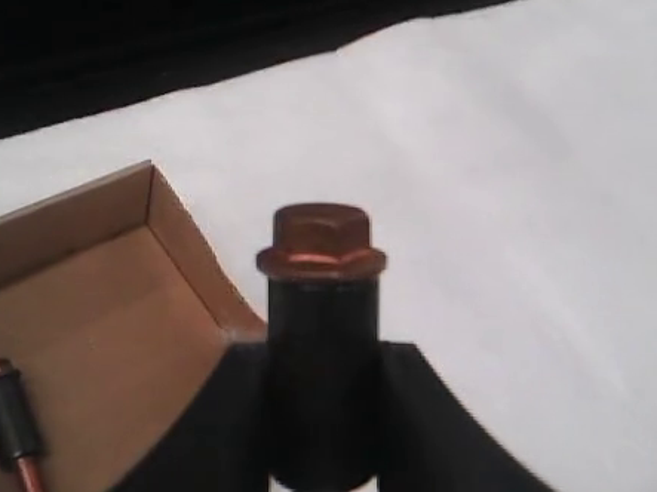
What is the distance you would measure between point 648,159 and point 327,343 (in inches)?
21.91

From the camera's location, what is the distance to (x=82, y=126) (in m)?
0.439

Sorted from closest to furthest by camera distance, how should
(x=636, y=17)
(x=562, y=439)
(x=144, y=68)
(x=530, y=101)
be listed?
(x=562, y=439), (x=144, y=68), (x=530, y=101), (x=636, y=17)

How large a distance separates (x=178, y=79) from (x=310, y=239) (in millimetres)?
417

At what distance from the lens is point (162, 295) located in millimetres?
387

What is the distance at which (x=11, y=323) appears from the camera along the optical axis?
35.4cm

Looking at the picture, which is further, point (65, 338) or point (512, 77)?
point (512, 77)

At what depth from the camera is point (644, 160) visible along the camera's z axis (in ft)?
1.937

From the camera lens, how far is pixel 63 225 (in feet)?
1.188

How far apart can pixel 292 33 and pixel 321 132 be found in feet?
0.367

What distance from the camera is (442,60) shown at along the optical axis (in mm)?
588

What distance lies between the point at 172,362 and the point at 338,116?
0.736 ft

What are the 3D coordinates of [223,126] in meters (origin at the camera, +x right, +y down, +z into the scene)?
(-0.069, -0.078, 0.473)

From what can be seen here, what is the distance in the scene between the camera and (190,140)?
18.04 inches

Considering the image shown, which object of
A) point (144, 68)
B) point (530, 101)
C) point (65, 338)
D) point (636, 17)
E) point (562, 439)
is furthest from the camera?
point (636, 17)

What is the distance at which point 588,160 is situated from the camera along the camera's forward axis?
56.9cm

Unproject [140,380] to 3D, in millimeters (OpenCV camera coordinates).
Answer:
(-91, 65, 358)

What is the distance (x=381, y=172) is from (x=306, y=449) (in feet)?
1.296

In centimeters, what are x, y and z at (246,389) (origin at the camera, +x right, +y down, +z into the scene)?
(-1.1, 1.9, 9.9)

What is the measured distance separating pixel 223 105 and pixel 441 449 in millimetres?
423

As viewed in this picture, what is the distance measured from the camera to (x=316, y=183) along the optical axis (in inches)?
18.49

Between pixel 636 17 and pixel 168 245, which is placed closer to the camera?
pixel 168 245

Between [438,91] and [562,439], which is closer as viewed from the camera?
[562,439]
